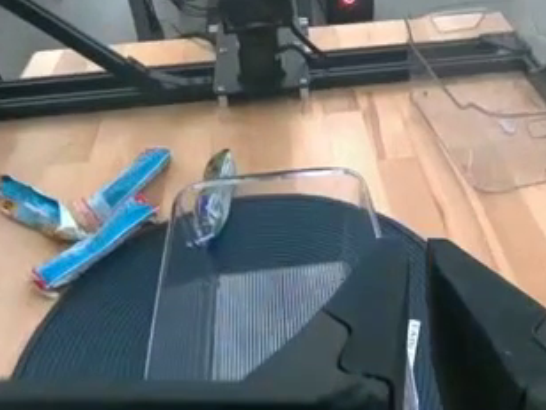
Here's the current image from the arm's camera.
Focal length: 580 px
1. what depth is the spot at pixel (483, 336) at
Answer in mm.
65 millimeters.
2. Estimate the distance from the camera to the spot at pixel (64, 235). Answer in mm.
589 millimeters.
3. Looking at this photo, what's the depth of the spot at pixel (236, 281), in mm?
538 millimeters.
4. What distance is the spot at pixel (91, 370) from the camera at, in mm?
490 millimeters.
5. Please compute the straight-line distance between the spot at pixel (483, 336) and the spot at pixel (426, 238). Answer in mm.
505 millimeters.
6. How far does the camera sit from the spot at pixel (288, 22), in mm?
711 millimeters.
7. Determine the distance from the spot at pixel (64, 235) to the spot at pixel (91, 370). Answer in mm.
153 millimeters.
